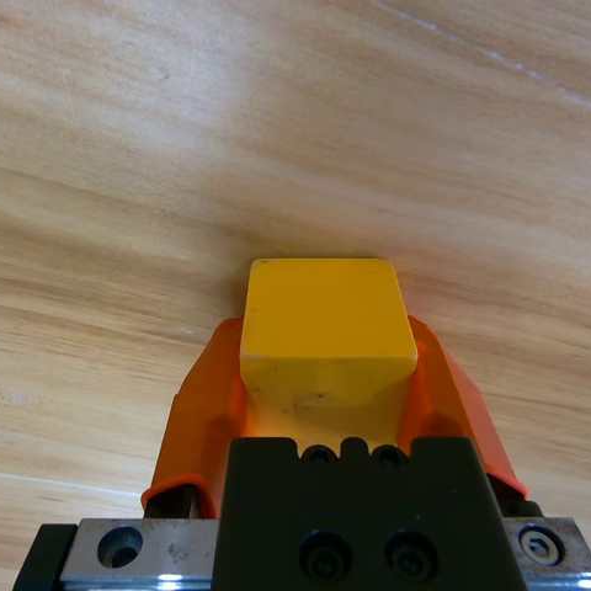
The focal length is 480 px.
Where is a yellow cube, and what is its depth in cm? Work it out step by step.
Pixel: (328, 357)
Endpoints: (240, 354), (416, 354)
Apparent size = 416 − 240 = 176 px
True size ≈ 4.1 cm
Depth = focal length × true size ÷ apparent size = 480 × 4.1 ÷ 176 = 11.2 cm
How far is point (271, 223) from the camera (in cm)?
12.9
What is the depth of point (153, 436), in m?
0.184
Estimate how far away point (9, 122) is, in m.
0.111
